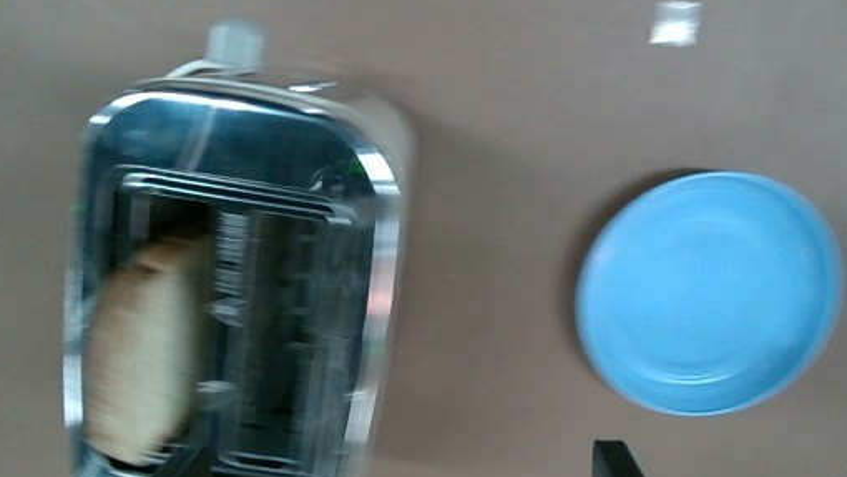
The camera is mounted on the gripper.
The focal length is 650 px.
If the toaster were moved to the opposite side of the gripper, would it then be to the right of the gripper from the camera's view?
yes
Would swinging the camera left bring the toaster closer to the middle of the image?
yes
